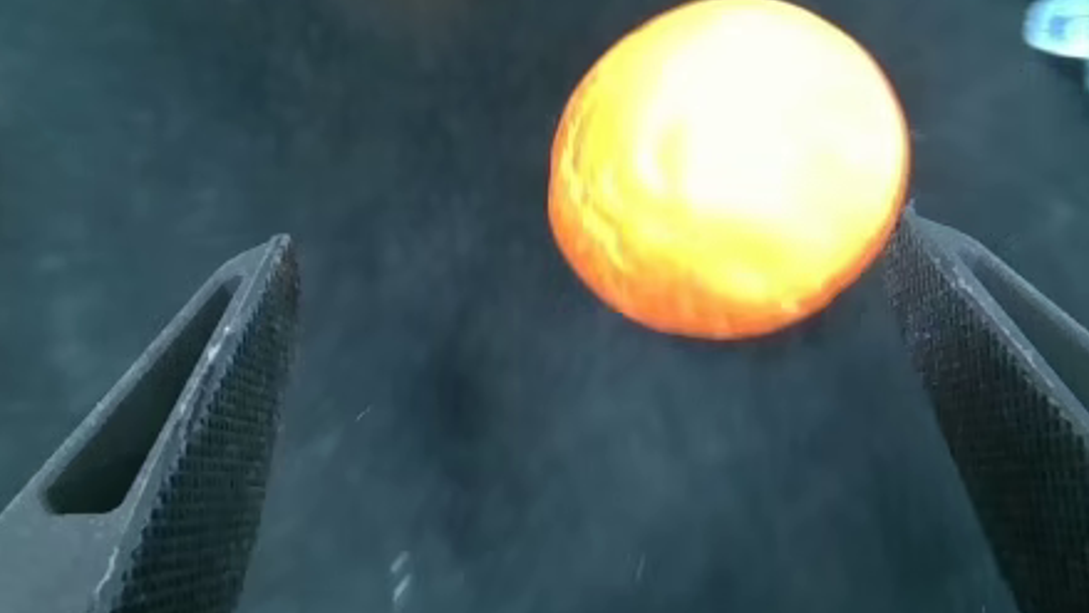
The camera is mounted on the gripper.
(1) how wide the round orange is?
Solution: 7.3 centimeters
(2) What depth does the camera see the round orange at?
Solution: 15.3 centimeters
